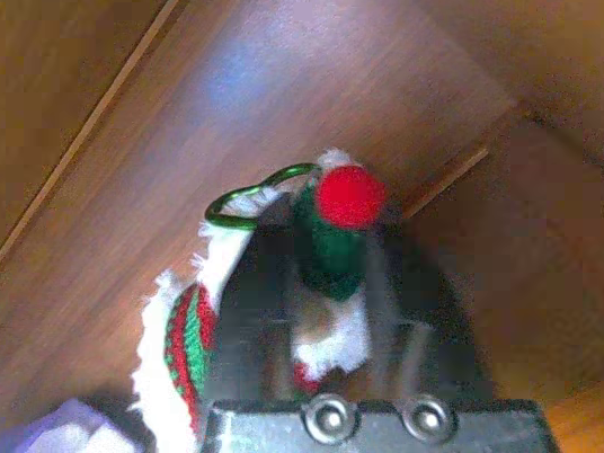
[INFO] the red pompom at (351, 196) width, estimated: 15 millimeters
[INFO] the red pompom at (351, 196) depth value: 99 millimeters
